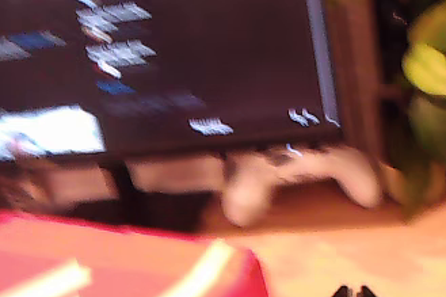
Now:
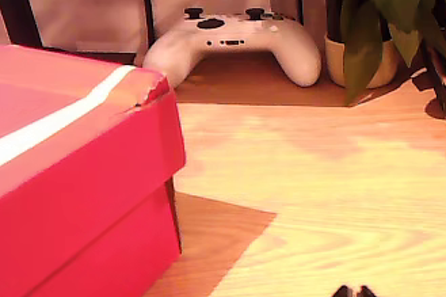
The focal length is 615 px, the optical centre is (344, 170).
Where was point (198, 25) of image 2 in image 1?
[268, 161]
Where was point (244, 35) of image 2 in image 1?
[310, 168]
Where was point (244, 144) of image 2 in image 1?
[318, 273]
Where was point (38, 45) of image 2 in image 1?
[135, 192]
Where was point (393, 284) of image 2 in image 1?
out of view
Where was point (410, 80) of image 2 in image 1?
out of view
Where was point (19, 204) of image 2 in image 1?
out of view
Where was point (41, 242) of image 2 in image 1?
out of view
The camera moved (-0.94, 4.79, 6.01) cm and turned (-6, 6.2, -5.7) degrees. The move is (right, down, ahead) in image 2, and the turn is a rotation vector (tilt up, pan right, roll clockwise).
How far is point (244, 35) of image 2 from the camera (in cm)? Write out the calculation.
Same point in image 1: (310, 168)
Lens distortion: small
With the camera's turn undone = (310, 168) rotated by (6, -6.2, 5.7) degrees = (246, 96)
Parallax in y = 96 − 35 = 61 px
Pixels from centre = 96 − 170 = -74 px
Depth = (focal length × move down − pixels from centre × move ahead) / parallax = (615 × 4.79 − (-74) × 6.01) / 61 = (2945.85 − (-444.74)) / 61 = 3390.59 / 61 = 55.6 cm
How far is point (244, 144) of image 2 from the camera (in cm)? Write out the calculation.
Same point in image 1: (318, 273)
Lens distortion: small
With the camera's turn undone = (318, 273) rotated by (6, -6.2, 5.7) degrees = (245, 202)
Parallax in y = 202 − 144 = 58 px
Pixels from centre = 202 − 170 = 32 px
Depth = (focal length × move down − pixels from centre × move ahead) / parallax = (615 × 4.79 − 32 × 6.01) / 58 = (2945.85 − 192.32) / 58 = 2753.53 / 58 = 47.5 cm
